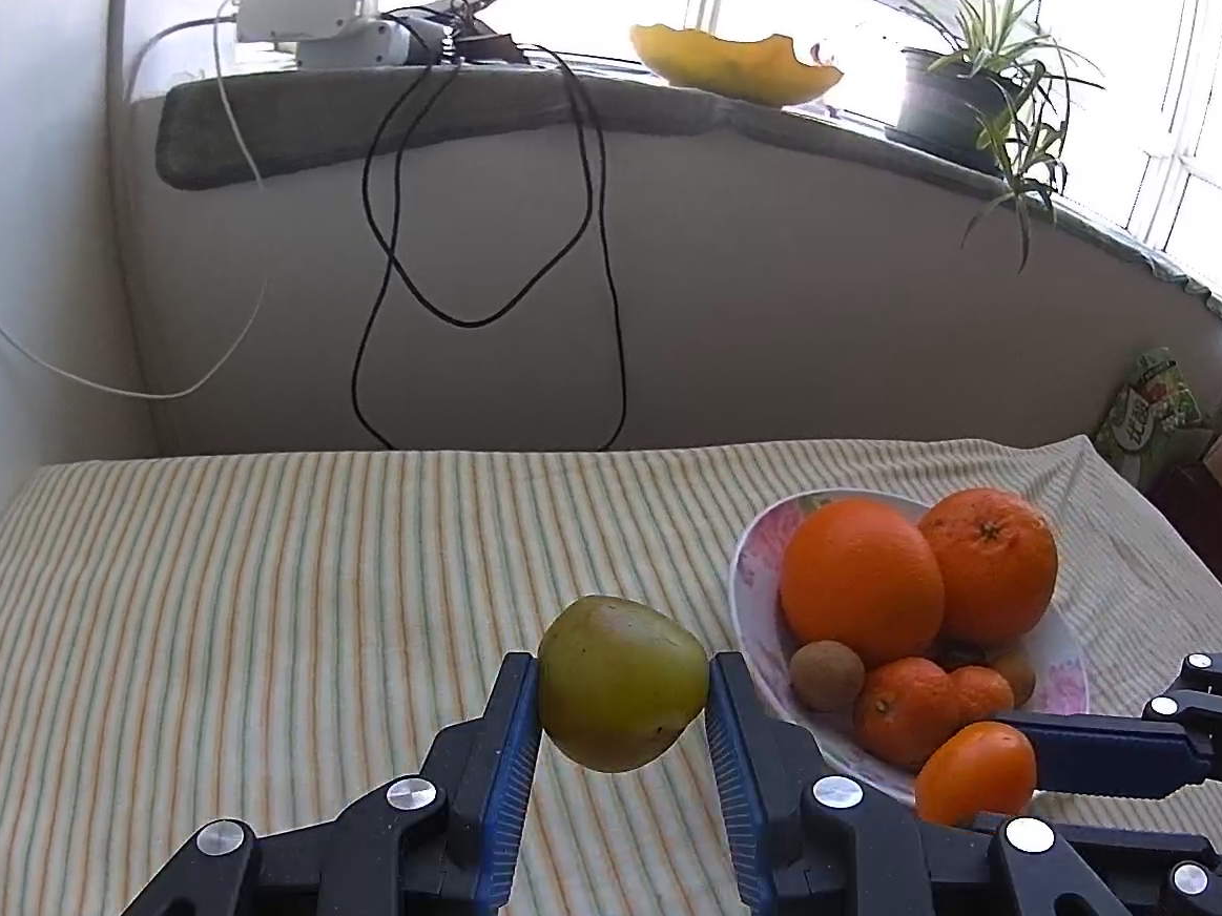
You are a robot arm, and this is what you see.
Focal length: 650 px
(1) How far does the green fruit lie from the point of view of this shot?
Options: 67.9 cm | 19.4 cm | 36.3 cm | 10.4 cm
Solution: 10.4 cm
(2) Tell me how wide the green fruit is.
Options: 3.1 cm | 5.2 cm | 8.9 cm
Solution: 3.1 cm
